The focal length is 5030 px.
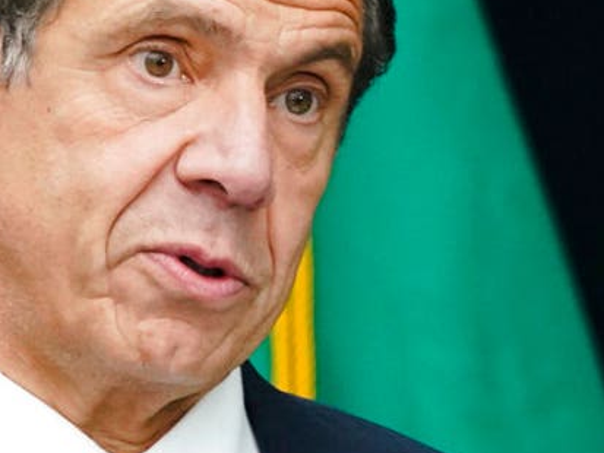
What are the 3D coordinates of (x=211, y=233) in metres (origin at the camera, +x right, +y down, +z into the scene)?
(-0.09, 0.01, 4.97)

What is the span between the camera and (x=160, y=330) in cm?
499

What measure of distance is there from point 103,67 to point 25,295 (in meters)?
0.25

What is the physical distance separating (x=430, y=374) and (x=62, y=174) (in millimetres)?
1630

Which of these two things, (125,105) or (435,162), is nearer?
(125,105)

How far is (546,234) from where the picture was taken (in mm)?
6751

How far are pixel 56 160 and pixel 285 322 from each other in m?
1.43

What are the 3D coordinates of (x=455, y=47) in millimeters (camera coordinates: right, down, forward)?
(206, -240, 6740)

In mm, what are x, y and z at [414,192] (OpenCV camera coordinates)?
(149, -45, 6659)

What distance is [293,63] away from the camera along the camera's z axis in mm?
5175

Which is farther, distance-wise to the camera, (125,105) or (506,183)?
(506,183)

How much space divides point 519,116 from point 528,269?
0.22 metres

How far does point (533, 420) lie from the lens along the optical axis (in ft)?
22.0

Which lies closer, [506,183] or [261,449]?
[261,449]

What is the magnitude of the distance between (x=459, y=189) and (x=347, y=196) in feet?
0.49

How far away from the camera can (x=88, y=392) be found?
16.9 ft

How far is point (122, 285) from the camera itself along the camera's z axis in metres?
5.00

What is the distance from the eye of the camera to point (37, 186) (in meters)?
5.11

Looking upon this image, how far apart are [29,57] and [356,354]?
1508 millimetres

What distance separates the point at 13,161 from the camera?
5.18 meters

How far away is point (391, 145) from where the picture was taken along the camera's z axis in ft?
21.9
